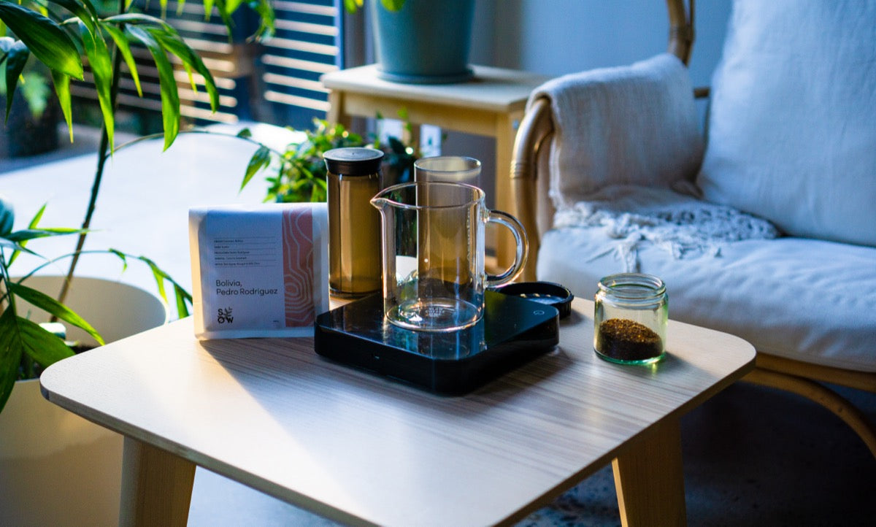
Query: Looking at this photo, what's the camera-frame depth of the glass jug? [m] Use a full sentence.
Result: Seen from the camera, the glass jug lies at a depth of 1.22 m.
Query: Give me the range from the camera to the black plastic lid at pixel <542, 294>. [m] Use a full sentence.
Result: From the lens, the black plastic lid at pixel <542, 294> is about 1.36 m away.
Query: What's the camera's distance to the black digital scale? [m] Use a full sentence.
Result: The black digital scale has a depth from the camera of 1.19 m.
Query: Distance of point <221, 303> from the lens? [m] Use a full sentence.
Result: Point <221, 303> sits 1.28 m from the camera.
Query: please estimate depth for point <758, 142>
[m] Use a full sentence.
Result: The scene depth at point <758, 142> is 1.83 m.
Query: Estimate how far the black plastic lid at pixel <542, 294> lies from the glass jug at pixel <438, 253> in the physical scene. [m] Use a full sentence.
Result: A straight line from the glass jug at pixel <438, 253> to the black plastic lid at pixel <542, 294> would be 0.18 m long.
